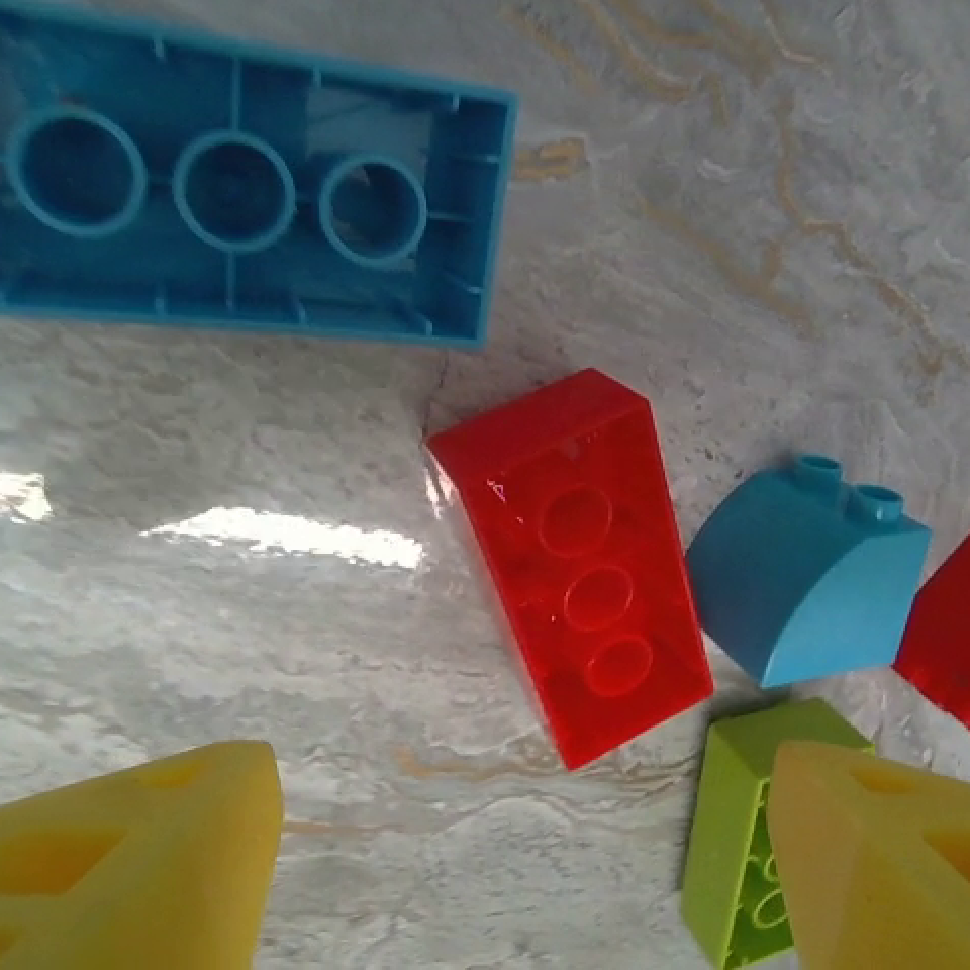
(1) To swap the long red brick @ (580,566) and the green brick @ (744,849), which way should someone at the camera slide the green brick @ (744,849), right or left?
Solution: Left
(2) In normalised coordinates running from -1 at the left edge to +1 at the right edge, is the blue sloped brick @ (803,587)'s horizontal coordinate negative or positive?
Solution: Positive
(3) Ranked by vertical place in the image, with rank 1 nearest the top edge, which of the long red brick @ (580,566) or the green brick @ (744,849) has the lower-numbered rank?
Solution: The long red brick
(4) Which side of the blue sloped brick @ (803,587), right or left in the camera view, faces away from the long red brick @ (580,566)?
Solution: Right
